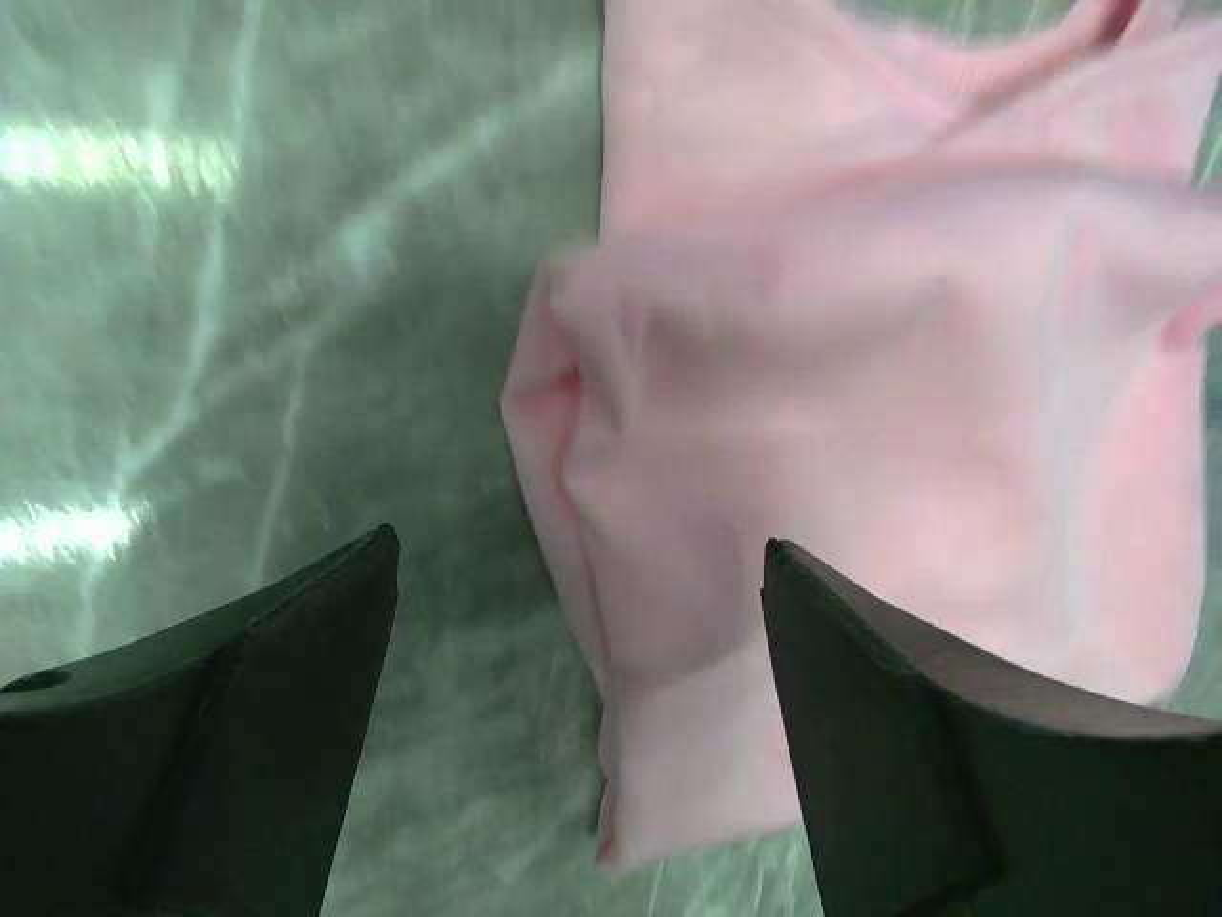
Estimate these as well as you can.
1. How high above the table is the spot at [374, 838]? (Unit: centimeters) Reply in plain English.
Its height is 0.0 cm.
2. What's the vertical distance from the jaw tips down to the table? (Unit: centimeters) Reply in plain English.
The drop is 4.0 cm.
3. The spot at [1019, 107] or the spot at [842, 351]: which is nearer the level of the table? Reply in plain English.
The spot at [1019, 107] is lower.
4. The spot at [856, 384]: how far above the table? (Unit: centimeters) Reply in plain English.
It's 3.6 cm up.
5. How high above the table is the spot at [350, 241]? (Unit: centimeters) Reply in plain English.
It's 0.0 cm up.
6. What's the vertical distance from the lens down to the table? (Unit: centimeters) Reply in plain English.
It's 17.0 cm up.
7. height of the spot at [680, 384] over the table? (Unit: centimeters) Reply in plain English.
It's 3.0 cm up.
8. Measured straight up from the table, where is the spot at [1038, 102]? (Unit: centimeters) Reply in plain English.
It's 1.9 cm up.
